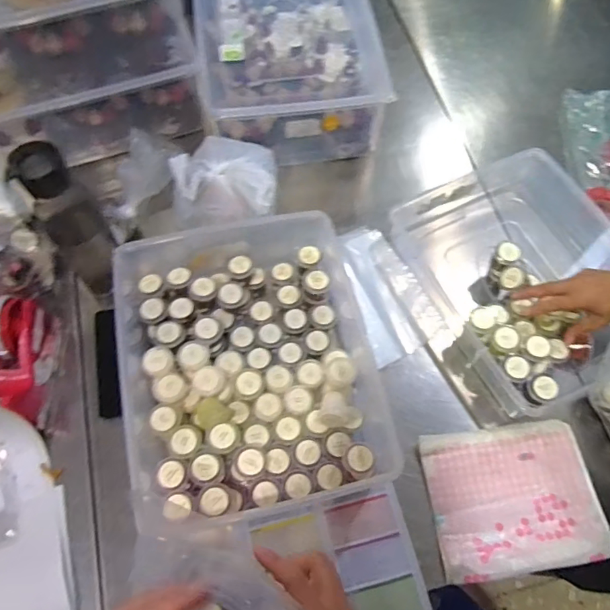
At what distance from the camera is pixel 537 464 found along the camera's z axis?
1.983 feet

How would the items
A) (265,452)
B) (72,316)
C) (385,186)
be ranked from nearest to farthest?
1. (265,452)
2. (72,316)
3. (385,186)

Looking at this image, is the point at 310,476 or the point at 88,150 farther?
the point at 88,150

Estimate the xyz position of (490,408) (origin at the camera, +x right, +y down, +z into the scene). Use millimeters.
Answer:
(258, 144, 657)

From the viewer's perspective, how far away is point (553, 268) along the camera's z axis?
2.465 feet

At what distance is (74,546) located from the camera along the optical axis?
1.830 ft

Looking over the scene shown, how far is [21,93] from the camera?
73.1cm

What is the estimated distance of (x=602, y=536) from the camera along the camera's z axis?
561 mm

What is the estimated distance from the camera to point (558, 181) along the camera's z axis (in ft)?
2.492

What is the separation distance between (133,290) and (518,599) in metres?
1.149

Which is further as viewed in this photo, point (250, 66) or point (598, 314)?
point (250, 66)

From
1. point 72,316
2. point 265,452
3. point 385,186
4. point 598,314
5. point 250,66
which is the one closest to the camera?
point 265,452

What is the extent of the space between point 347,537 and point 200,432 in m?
0.220

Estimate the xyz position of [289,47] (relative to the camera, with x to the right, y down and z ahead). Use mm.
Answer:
(-24, -426, 848)

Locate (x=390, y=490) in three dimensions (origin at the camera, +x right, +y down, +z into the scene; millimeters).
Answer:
(107, 231, 583)

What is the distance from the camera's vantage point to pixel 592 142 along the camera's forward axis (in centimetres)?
85.1

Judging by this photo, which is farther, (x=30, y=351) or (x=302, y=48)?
(x=302, y=48)

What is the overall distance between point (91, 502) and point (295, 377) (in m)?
0.294

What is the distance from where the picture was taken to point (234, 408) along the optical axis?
60.3 cm

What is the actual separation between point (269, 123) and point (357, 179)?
18.8 centimetres

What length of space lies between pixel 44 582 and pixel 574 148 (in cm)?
102.0

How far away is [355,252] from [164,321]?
0.304m

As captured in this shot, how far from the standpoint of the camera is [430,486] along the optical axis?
0.594m
